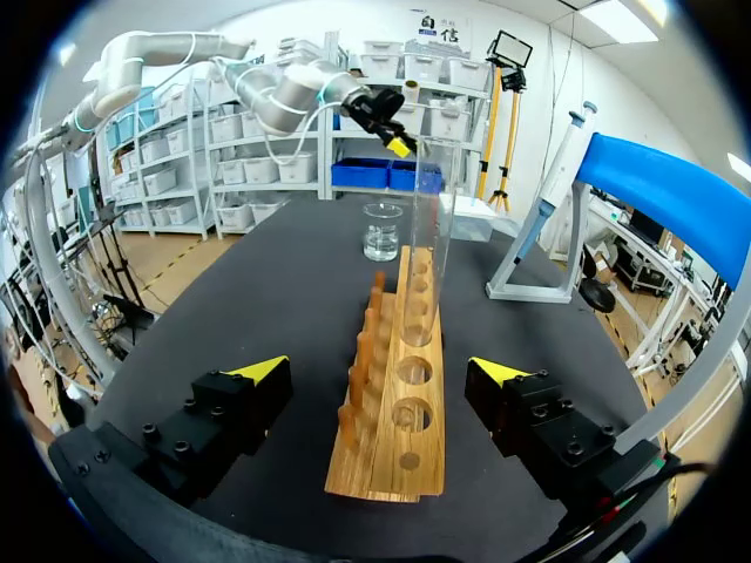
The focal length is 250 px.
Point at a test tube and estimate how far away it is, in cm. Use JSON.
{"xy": [437, 181], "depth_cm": 10.6}
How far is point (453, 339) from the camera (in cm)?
27.4
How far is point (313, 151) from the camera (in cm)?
180.9
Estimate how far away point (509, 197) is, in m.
2.158
